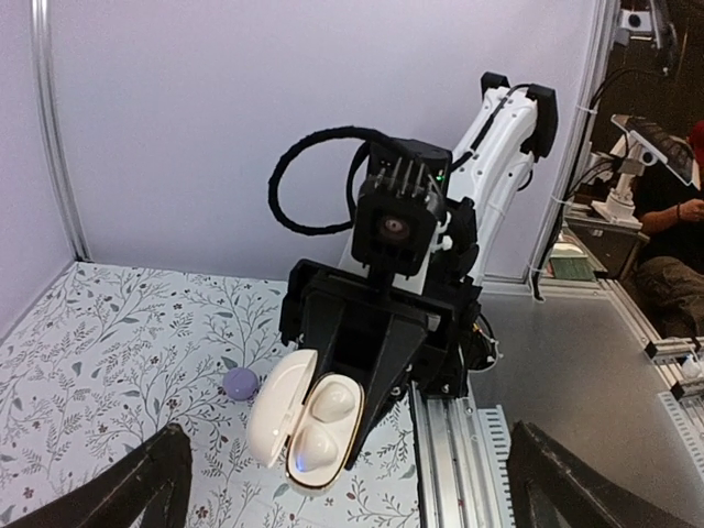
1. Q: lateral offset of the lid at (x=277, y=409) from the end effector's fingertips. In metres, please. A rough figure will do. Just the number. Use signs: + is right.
-0.03
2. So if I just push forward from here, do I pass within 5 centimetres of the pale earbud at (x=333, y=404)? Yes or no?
yes
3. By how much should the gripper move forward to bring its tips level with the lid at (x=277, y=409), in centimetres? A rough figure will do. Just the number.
3
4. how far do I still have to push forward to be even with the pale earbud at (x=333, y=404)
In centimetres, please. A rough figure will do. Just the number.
4
